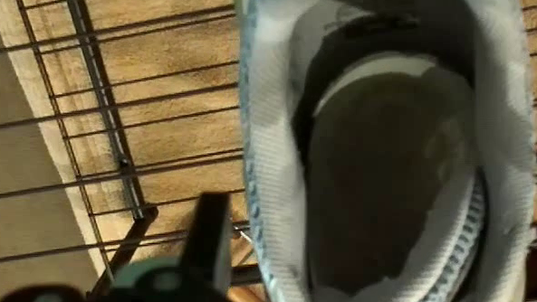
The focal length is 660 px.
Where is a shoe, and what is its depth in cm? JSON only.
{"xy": [387, 104], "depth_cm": 20.6}
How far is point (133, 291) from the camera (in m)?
0.113
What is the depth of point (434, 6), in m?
0.204
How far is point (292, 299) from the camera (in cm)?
16.2
